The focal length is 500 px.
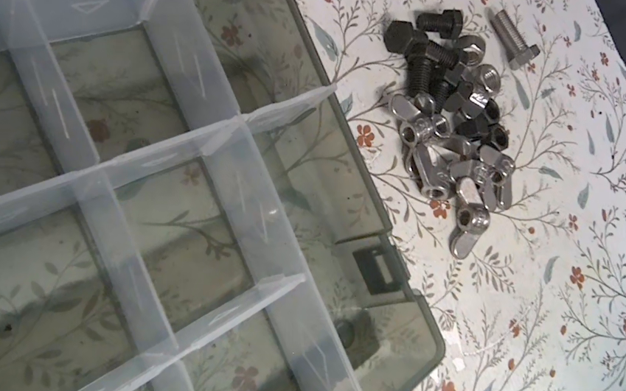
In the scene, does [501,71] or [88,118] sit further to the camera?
[501,71]

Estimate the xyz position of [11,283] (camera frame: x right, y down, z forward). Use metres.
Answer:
(-0.128, 0.034, 0.217)

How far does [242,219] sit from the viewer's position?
255mm

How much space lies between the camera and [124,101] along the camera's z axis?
257 millimetres

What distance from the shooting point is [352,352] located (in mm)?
296

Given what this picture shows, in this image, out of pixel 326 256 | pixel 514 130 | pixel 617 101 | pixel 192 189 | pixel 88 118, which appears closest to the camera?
pixel 88 118

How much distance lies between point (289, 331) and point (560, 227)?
0.950 feet

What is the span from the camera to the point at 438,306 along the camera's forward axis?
33.8cm

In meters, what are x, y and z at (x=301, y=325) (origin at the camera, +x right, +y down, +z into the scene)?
(-0.005, 0.058, 0.243)

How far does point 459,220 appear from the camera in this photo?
1.190 feet

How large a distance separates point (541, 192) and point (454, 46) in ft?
0.466

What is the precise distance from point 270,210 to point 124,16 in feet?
0.396

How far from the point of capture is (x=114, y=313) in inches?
9.23

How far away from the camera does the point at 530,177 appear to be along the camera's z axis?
1.390 feet

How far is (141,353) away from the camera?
228mm

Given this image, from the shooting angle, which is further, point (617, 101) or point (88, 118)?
point (617, 101)

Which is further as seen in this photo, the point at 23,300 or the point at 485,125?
the point at 485,125

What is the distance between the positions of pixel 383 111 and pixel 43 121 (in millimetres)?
213

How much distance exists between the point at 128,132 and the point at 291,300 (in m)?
0.114

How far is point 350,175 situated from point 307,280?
0.074m

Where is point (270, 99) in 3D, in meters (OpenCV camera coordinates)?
(-0.026, -0.056, 0.303)

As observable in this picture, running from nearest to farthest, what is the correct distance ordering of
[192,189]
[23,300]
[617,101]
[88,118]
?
[23,300]
[88,118]
[192,189]
[617,101]

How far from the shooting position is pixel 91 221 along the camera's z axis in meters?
0.225
